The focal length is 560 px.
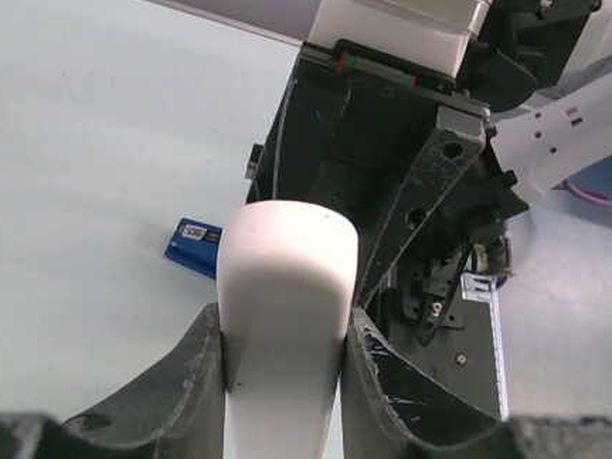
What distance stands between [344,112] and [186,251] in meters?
0.307

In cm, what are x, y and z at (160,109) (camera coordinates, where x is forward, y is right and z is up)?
(58.5, -15.4, 12.6)

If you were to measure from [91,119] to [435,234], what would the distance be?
35.7 cm

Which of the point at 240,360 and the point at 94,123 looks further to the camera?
the point at 94,123

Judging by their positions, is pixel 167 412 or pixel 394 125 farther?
pixel 394 125

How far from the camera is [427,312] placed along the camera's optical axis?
0.552m

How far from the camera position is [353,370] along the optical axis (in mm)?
120

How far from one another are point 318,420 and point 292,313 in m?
0.039

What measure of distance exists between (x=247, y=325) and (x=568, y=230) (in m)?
0.673

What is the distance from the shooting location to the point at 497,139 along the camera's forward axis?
48.5cm

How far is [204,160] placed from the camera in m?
0.572

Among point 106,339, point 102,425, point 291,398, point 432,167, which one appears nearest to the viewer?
point 102,425

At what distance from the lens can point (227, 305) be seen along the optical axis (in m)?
0.121

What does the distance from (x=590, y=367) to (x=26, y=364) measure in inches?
22.10

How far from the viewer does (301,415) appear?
0.463 feet

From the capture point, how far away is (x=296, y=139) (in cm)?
21.6

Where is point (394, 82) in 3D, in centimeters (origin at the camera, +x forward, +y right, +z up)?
(21.1, 3.3, 5.5)

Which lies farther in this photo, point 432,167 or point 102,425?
point 432,167

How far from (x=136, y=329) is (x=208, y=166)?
189mm

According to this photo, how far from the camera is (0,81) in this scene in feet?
1.760

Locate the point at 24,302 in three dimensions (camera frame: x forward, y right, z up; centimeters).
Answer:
(44.2, -23.0, -6.0)

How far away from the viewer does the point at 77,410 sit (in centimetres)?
41.6

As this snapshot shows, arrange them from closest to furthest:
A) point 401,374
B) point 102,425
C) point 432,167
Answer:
1. point 102,425
2. point 401,374
3. point 432,167
